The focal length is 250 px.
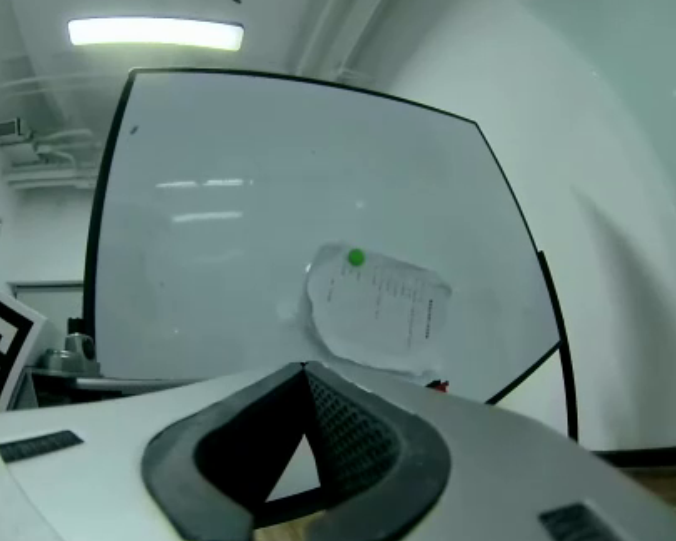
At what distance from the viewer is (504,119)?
112.3 centimetres

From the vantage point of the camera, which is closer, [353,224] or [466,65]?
[353,224]

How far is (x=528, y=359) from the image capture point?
0.619 meters

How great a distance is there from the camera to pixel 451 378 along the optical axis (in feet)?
1.626

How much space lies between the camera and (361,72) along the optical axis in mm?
2004

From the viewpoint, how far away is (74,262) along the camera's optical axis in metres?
1.797

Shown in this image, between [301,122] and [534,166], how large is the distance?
1227 mm

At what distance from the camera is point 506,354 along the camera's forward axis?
0.583 meters

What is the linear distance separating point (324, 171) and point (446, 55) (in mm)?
1635

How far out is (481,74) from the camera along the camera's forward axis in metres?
1.144

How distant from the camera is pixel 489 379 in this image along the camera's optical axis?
1.767 ft

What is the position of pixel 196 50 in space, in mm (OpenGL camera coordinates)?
(-1209, 1917, -1503)

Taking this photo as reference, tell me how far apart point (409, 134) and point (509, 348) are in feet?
2.087

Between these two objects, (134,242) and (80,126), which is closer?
(134,242)

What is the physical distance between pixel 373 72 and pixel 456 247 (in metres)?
2.147

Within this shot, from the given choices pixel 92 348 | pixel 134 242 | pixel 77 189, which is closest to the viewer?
pixel 92 348

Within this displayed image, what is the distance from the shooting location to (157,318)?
1.034 feet

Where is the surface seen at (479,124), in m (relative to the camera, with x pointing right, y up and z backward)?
(0.858, 0.826, -1.255)

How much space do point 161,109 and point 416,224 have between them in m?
0.613

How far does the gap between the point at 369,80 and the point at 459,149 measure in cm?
180.0

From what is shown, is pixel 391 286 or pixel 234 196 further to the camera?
pixel 391 286

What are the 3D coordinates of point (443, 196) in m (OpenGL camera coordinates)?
(0.281, 0.190, -0.631)

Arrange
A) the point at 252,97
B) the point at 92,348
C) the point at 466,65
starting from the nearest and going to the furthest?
the point at 92,348
the point at 252,97
the point at 466,65
